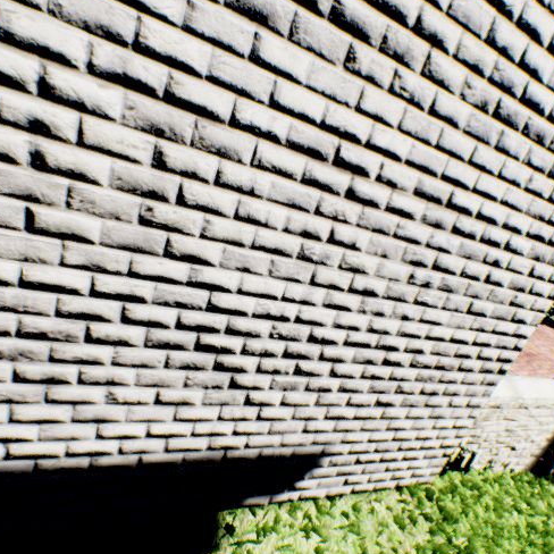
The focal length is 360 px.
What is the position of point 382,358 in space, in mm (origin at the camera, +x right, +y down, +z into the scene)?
(682, 538, 2399)

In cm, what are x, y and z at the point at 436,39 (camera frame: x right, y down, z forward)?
(68, -101, 165)

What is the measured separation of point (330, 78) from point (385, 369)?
178cm

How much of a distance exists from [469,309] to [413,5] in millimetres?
1808

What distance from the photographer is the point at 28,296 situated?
140 cm

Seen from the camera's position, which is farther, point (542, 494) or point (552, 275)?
point (542, 494)

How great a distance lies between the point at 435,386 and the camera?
2.78 metres

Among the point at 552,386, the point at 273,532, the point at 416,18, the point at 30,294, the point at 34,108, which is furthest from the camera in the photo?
the point at 552,386

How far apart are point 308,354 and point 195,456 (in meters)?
0.92

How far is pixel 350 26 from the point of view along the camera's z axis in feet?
4.87

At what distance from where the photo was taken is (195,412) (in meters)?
1.98

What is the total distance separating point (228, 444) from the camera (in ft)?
7.17

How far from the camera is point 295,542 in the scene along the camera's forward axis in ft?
8.20

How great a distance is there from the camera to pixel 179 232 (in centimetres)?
154

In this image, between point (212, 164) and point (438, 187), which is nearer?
point (212, 164)

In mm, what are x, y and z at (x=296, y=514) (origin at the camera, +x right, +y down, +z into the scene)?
(146, 1804, 2675)

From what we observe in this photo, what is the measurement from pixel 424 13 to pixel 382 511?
3444 millimetres

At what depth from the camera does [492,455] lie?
13.0 feet

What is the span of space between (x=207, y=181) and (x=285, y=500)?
2405 mm

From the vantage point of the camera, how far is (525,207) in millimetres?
2315

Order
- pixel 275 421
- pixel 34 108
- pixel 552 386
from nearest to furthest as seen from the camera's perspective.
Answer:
pixel 34 108 < pixel 275 421 < pixel 552 386

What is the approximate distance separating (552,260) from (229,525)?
9.50 ft

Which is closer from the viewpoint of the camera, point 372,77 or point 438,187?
point 372,77
